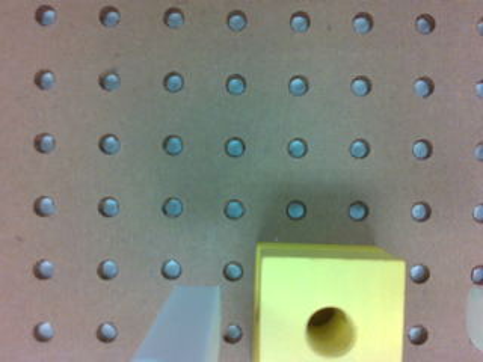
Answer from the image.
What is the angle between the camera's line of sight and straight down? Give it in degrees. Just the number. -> 2
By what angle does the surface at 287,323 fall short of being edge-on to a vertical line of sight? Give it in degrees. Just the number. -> 90
